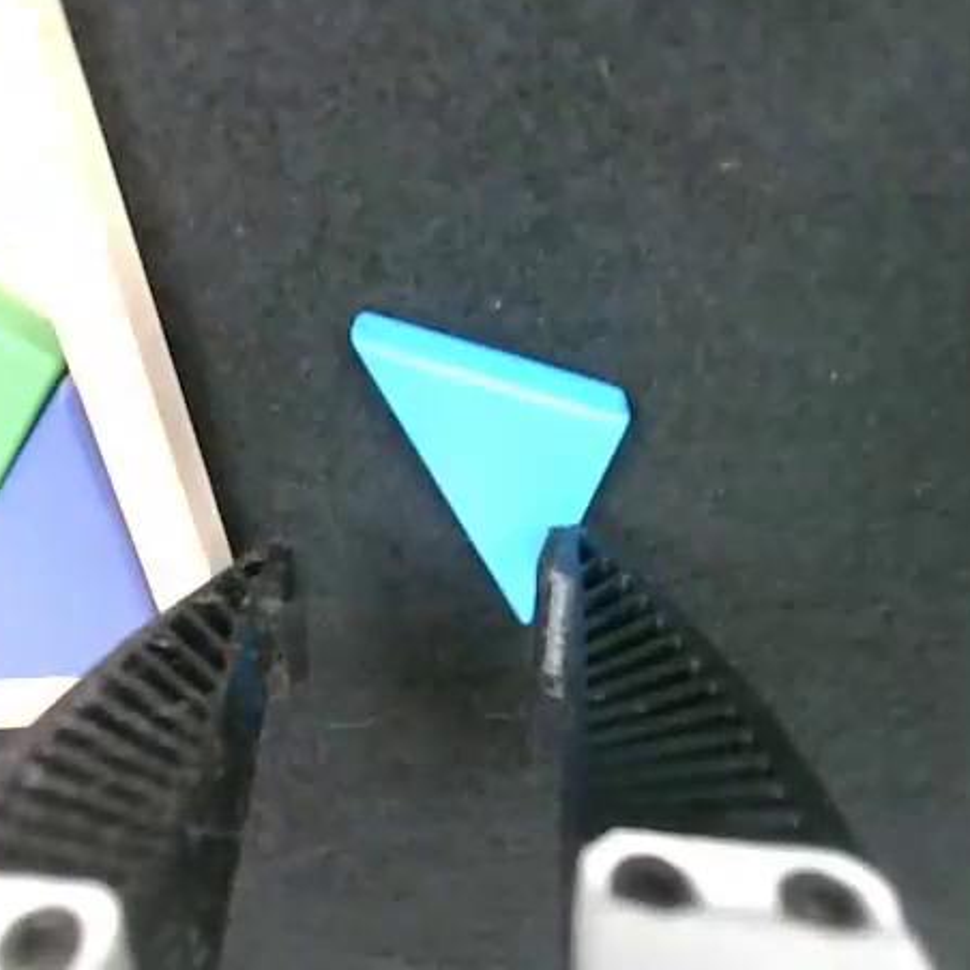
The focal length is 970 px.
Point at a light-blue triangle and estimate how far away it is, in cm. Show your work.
Position in the image: (501, 419)
Edges: (432, 474), (589, 380)
Apparent span = √((589 − 432)² + (474 − 380)²) = 183 px
True span ≈ 2.5 cm
Depth = focal length × true span / apparent span = 970 × 2.5 / 183 = 13.3 cm
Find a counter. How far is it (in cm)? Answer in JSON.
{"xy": [767, 155], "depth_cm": 11.5}
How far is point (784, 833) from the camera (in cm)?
8.2
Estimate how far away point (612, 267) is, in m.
0.122
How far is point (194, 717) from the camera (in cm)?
9.9
